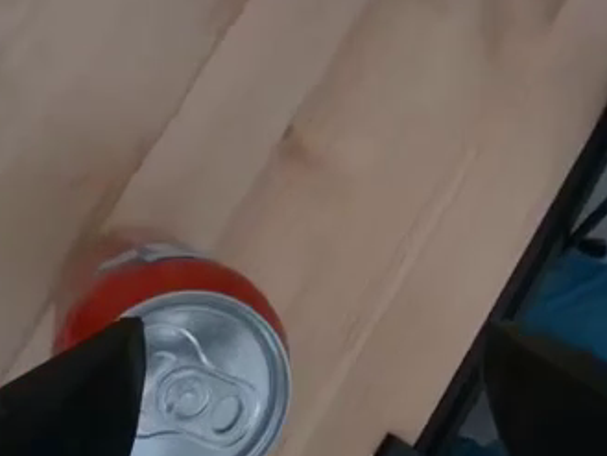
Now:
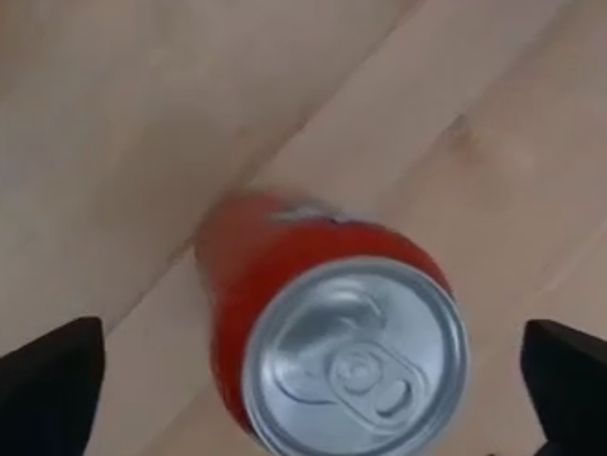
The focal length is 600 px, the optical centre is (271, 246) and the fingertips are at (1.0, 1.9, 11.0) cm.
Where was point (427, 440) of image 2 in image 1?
[268, 445]
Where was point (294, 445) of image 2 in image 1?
out of view
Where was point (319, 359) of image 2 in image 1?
[148, 395]
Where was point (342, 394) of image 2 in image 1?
[176, 421]
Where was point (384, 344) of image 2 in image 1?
[205, 367]
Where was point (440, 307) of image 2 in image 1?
[253, 323]
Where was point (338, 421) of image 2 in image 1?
[181, 447]
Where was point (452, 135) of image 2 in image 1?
[286, 145]
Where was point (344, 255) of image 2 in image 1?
[152, 294]
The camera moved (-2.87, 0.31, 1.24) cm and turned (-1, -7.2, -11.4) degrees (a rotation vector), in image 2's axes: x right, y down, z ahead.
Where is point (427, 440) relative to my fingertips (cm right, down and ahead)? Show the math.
Match in image 1: (268, 445)
Lens distortion: small
Without the rotation = (268, 445) rotated by (1, 7.2, 11.4) degrees = (305, 437)
Shift in x = 305 - 427 = -122 px
Pixels from centre = 305 - 271 = 34 px
Depth = (focal length * move right - pixels from centre * move ahead) / shift = (600 * (-2.87) - 34 * 1.24) / (-122) = (-1722 - 42.16) / (-122) = -1764.16 / (-122) = 14.5 cm
Right of the camera = (x - centre x) * depth / focal length = (427 - 271) * 14.5 / 600 = 3.8 cm
Down from the camera = (y - centre y) * depth / focal length = (440 - 246) * 14.5 / 600 = 4.7 cm
From the fingertips = (right, down, depth) - fingertips = (3.8, 4.7, 14.5) - (1.0, 1.9, 11.0) = (2.8, 2.8, 3.5) cm
Would closing now pinch that exact spot? no
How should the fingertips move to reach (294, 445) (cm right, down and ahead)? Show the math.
Match in image 1: out of view, so can't triangulate
Depth by eye ~ 13.9 cm
Right of the camera = (x - centre x) * depth / focal length = (294 - 271) * 13.9 / 600 = 0.5 cm
Down from the camera = (y - centre y) * depth / focal length = (445 - 246) * 13.9 / 600 = 4.6 cm
From the fingertips = (right, down, depth) - fingertips = (0.5, 4.6, 13.9) - (1.0, 1.9, 11.0) = (-0.5, 2.7, 2.9) cm
Would closing now pinch that exact spot? no
